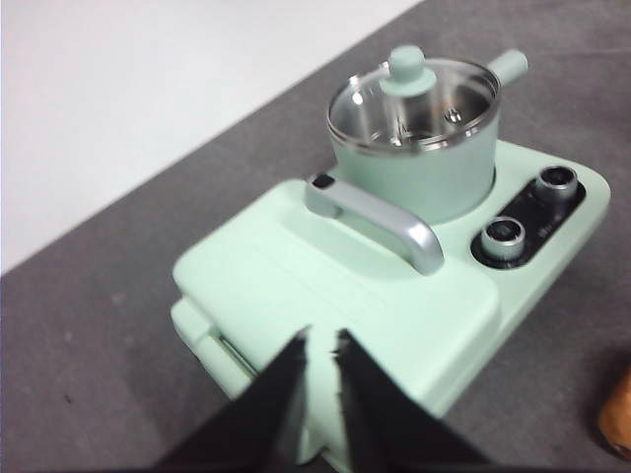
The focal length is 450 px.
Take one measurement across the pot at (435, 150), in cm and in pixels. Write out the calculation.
Physical span ≈ 15.8 cm
Edge pixels: (334, 95), (495, 143)
Span in the image = √((495 - 334)² + (143 - 95)²) = 168 px
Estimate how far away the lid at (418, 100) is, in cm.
42.8
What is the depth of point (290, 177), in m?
0.626
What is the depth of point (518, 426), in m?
0.334
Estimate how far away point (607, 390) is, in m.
0.337
